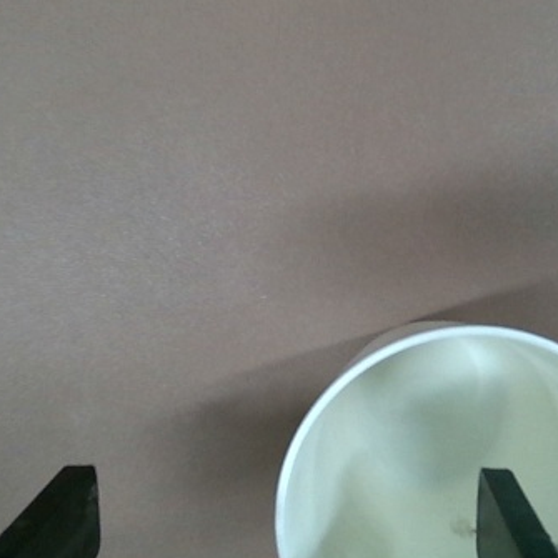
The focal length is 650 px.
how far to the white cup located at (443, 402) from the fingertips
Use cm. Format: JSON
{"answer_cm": 6.5}
